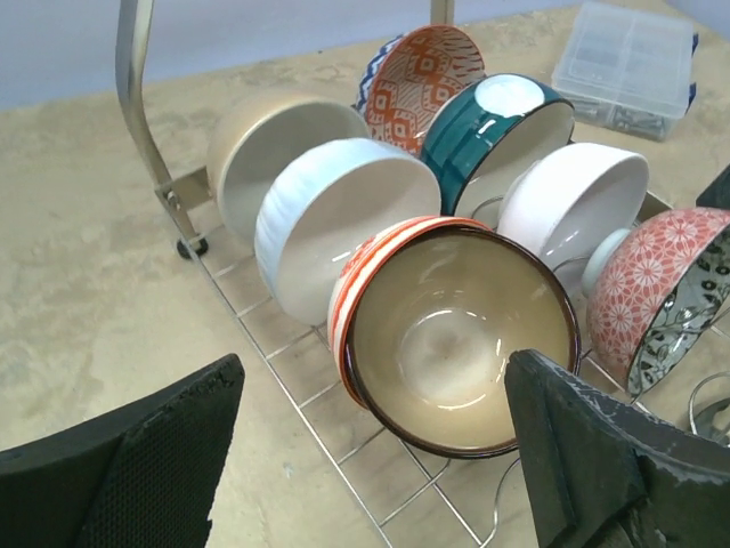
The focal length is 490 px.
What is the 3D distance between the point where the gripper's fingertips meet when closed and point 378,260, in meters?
0.085

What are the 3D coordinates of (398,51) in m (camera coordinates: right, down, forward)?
(0.026, -0.167, 0.370)

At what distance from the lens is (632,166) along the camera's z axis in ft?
0.912

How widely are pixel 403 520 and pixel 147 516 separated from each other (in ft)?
0.720

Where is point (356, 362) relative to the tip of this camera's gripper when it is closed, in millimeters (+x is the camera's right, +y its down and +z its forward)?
(-9, 15, 85)

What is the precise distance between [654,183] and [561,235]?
0.235 meters

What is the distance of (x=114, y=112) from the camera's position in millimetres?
535

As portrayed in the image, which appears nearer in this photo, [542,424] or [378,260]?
[542,424]

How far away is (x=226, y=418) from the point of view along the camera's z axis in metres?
0.133

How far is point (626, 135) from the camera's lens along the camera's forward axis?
496mm

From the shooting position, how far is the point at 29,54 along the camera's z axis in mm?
539

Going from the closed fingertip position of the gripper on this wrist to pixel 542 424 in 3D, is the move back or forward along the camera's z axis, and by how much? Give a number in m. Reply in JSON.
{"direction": "back", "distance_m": 0.031}

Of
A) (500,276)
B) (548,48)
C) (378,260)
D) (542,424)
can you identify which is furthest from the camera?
(548,48)

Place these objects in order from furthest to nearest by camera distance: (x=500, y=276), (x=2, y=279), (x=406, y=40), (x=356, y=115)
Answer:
1. (x=2, y=279)
2. (x=406, y=40)
3. (x=356, y=115)
4. (x=500, y=276)

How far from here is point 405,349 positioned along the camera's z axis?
26.5cm

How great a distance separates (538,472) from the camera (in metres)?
0.121

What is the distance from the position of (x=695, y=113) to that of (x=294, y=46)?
48.1cm

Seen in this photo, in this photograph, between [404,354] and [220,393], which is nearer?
[220,393]

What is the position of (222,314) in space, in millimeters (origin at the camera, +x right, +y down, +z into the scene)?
(-104, 30, 374)

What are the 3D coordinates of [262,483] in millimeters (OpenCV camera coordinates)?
(-60, 125, 297)

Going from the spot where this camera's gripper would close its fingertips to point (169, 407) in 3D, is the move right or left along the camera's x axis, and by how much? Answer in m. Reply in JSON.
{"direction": "left", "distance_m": 0.046}

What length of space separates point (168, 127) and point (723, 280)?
507 millimetres

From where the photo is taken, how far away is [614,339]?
240mm

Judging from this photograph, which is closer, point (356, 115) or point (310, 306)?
point (310, 306)

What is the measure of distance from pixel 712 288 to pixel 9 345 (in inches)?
18.63

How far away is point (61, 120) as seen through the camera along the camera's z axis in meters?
0.529

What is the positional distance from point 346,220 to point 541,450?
18.0 cm
